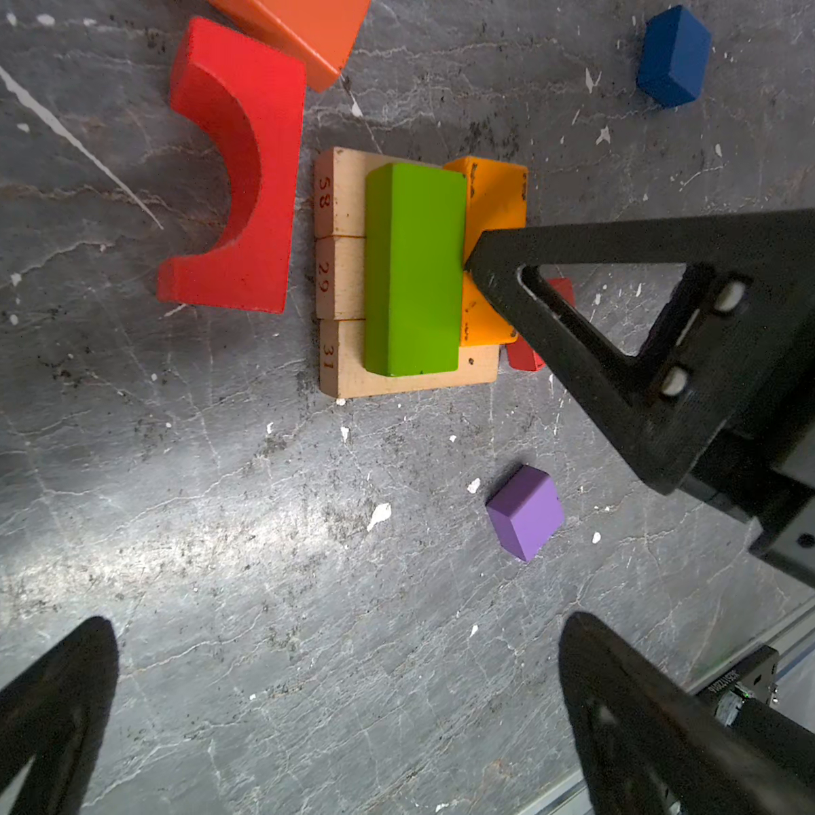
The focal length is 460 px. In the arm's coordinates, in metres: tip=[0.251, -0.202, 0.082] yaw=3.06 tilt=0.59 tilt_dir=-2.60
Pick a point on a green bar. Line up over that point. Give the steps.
Green bar: at (413, 269)
Going straight down, the gripper lands at: (234, 518)
Offset right in the image: about 0.050 m
Offset up in the image: about 0.077 m
Image right, in the arm's axes = (cos(yaw), sin(yaw)) = (cos(3.06), sin(3.06)) = (-0.997, 0.082)
Image up, in the arm's axes = (-sin(yaw), cos(yaw)) = (-0.082, -0.997)
Move = offset right * image right + offset up * image up = 0.050 * (-0.997, 0.082) + 0.077 * (-0.082, -0.997) = (-0.056, -0.073) m
Goal = tip + move = (0.251, -0.202) + (-0.056, -0.073) = (0.195, -0.275) m
Distance to move = sqrt((-0.056)^2 + (-0.073)^2) = 0.092 m
Lined up before moving (within 0.02 m)? 0.092 >= 0.02, so no
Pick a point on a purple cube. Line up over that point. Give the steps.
Purple cube: at (525, 511)
Going straight down, the gripper lands at: (234, 518)
Offset right in the image: about 0.130 m
Offset up in the image: about -0.018 m
Image right, in the arm's axes = (cos(yaw), sin(yaw)) = (cos(3.06), sin(3.06)) = (-0.997, 0.082)
Image up, in the arm's axes = (-sin(yaw), cos(yaw)) = (-0.082, -0.997)
Move = offset right * image right + offset up * image up = 0.130 * (-0.997, 0.082) + (-0.018) * (-0.082, -0.997) = (-0.128, 0.029) m
Goal = tip + move = (0.251, -0.202) + (-0.128, 0.029) = (0.123, -0.173) m
Distance to move = sqrt((-0.128)^2 + 0.029^2) = 0.131 m
Lined up before moving (within 0.02 m)? 0.131 >= 0.02, so no
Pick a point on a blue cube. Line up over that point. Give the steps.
Blue cube: at (673, 56)
Going straight down, the gripper lands at: (234, 518)
Offset right in the image: about 0.206 m
Offset up in the image: about 0.175 m
Image right, in the arm's axes = (cos(yaw), sin(yaw)) = (cos(3.06), sin(3.06)) = (-0.997, 0.082)
Image up, in the arm's axes = (-sin(yaw), cos(yaw)) = (-0.082, -0.997)
Move = offset right * image right + offset up * image up = 0.206 * (-0.997, 0.082) + 0.175 * (-0.082, -0.997) = (-0.220, -0.158) m
Goal = tip + move = (0.251, -0.202) + (-0.220, -0.158) = (0.031, -0.360) m
Distance to move = sqrt((-0.220)^2 + (-0.158)^2) = 0.271 m
Lined up before moving (within 0.02 m)? 0.271 >= 0.02, so no
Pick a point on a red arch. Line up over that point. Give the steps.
Red arch: at (253, 177)
Going straight down, the gripper lands at: (234, 518)
Offset right in the image: about 0.000 m
Offset up in the image: about 0.097 m
Image right, in the arm's axes = (cos(yaw), sin(yaw)) = (cos(3.06), sin(3.06)) = (-0.997, 0.082)
Image up, in the arm's axes = (-sin(yaw), cos(yaw)) = (-0.082, -0.997)
Move = offset right * image right + offset up * image up = 0.000 * (-0.997, 0.082) + 0.097 * (-0.082, -0.997) = (-0.008, -0.097) m
Goal = tip + move = (0.251, -0.202) + (-0.008, -0.097) = (0.243, -0.299) m
Distance to move = sqrt((-0.008)^2 + (-0.097)^2) = 0.097 m
Lined up before moving (within 0.02 m)? 0.097 >= 0.02, so no
